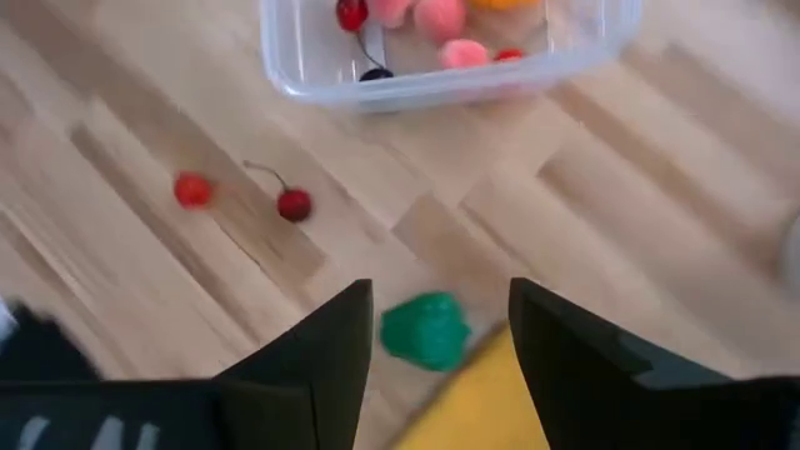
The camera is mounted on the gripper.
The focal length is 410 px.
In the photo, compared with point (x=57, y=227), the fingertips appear lower.
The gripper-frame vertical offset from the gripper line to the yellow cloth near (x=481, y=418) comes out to 146 millimetres down.
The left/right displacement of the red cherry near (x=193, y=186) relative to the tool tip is 164 millimetres to the left.
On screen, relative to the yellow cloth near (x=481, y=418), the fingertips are higher.
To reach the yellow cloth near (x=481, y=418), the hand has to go right.
